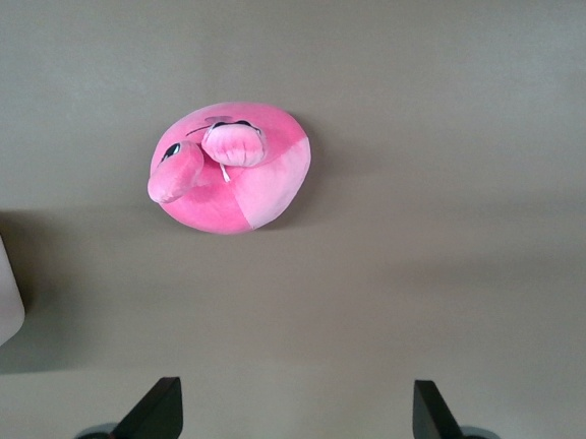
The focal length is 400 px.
In the end effector's own frame, reaching the hot-pink toy takes a move of 72 millimeters left, 110 millimeters up and 194 millimeters forward.
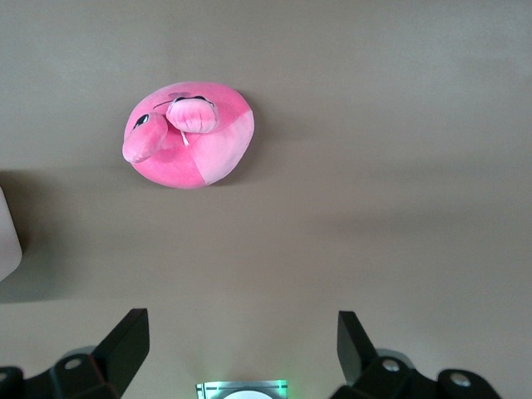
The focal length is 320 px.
In the end effector's own frame, reaching the hot-pink toy takes a move of 79 millimeters left, 114 millimeters up and 224 millimeters forward.
